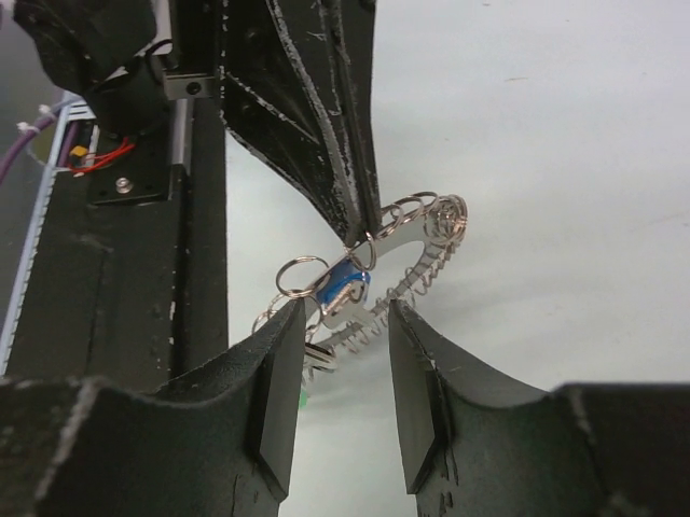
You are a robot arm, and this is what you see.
The spot at <317, 476> — depth (m)? Roughly is fine. Digits only.
0.28
Compare the spot at <671, 276> with the spot at <50, 392>: which one is closer to the camera?
spot at <50, 392>
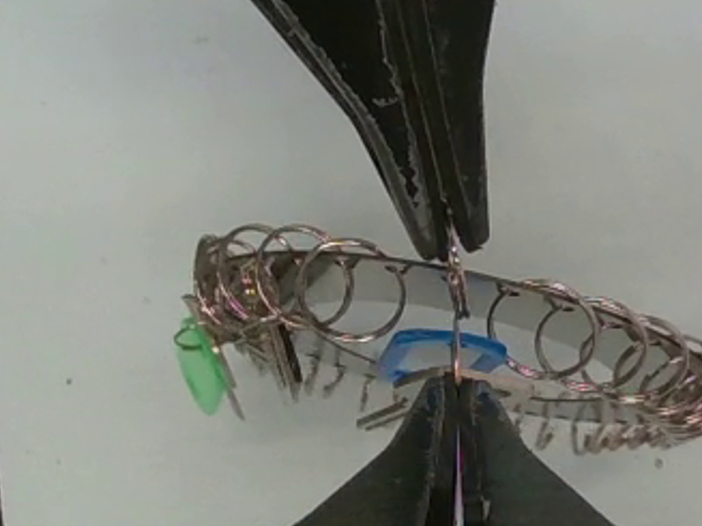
The spot at <587, 265> — depth (m)? Roughly is fine. Digits only.
0.36
Compare the spot at <522, 24> with the spot at <316, 447>: which one is closer to the camera?
spot at <316, 447>
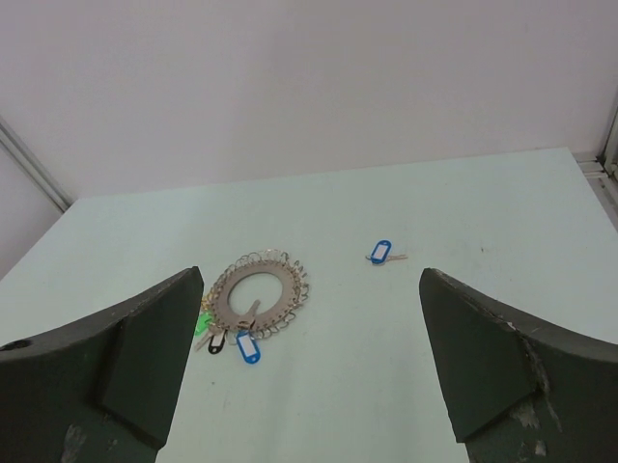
The spot at <526, 146> — depth (m)? Roughly is fine. Digits only.
0.66
Compare the spot at <27, 158> with the spot at <482, 394>: which one is closer to the camera?
spot at <482, 394>
